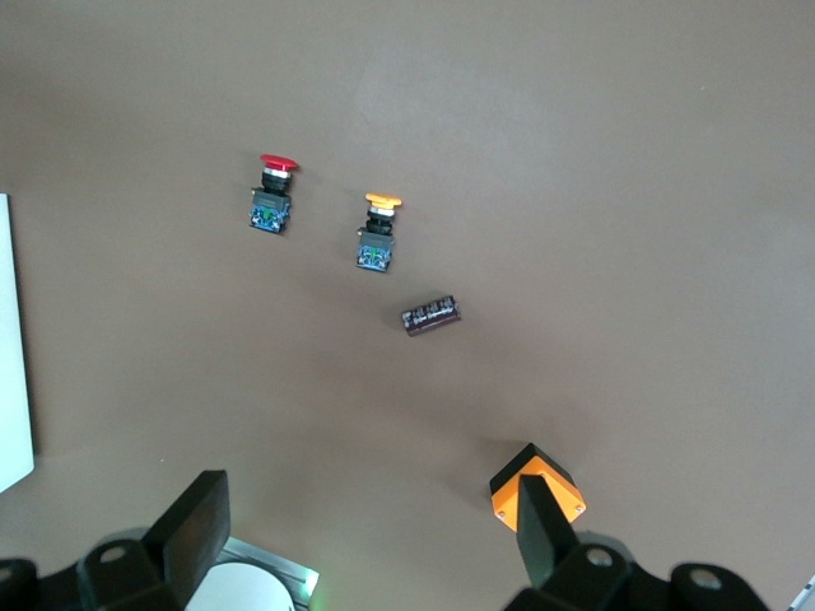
1. How far must the fingertips go to be at the red button? A rough figure will do.
0.42 metres
